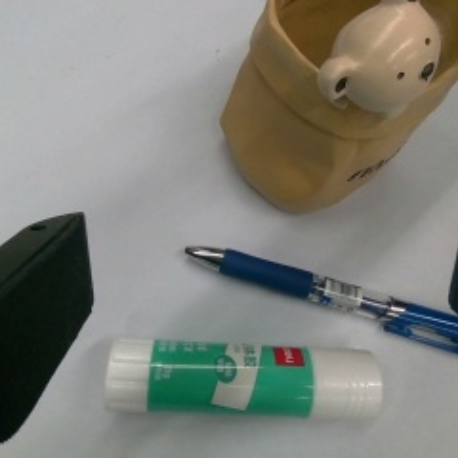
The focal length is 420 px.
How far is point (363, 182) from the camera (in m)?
0.179
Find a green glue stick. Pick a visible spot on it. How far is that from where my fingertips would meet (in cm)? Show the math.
Where the fingertips would meet: pixel (281, 236), depth ≈ 11.2 cm
Green glue stick: pixel (172, 376), depth ≈ 13.8 cm
Ahead = object depth - fingertip depth = 13.8 - 11.2 = 2.6 cm
Right of the fingertips ≈ -3.4 cm
Down from the fingertips ≈ 4.7 cm
Total distance = √(ahead² + right² + down²) = √(2.6² + (-3.4)² + 4.7²) = 6.4 cm
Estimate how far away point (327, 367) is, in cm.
14.7
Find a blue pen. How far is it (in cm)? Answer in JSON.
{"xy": [420, 323], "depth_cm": 17.5}
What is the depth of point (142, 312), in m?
0.167
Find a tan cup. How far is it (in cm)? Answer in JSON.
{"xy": [310, 147], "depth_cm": 14.7}
